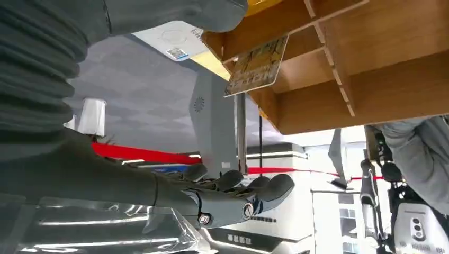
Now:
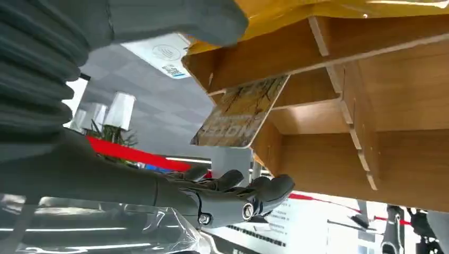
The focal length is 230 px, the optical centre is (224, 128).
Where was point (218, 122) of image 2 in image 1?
[241, 77]
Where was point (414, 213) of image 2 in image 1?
[383, 164]
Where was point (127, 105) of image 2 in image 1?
[99, 110]
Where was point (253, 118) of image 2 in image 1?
[271, 66]
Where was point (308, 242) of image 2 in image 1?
[297, 213]
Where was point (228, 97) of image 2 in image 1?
[242, 60]
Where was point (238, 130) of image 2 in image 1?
[261, 76]
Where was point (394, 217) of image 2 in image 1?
[367, 172]
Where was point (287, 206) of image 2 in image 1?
hidden
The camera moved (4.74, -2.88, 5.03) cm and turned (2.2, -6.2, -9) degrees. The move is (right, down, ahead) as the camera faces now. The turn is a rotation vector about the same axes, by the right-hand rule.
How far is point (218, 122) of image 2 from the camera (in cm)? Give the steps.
Match in image 1: (241, 77)
Lens distortion: small
Corrected for the turn = (241, 77) rotated by (-2.2, 6.2, 9) degrees = (273, 91)
Parallax in x = 273 − 218 = 55 px
Pixels from centre = 273 − 224 = 49 px
Depth = (focal length × move right − pixels from centre × move ahead) ÷ parallax = (230 × 4.74 − 49 × 5.03) ÷ 55 = (1090.2 − 246.47) ÷ 55 = 843.73 ÷ 55 = 15.3 cm
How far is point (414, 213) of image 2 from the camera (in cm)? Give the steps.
Match in image 1: (383, 164)
Lens distortion: small
Corrected for the turn = (383, 164) rotated by (-2.2, 6.2, 9) degrees = (415, 206)
Parallax in y = 206 − 213 = -7 px, too small to triangulate
Estimated depth ≈ 143.5 cm
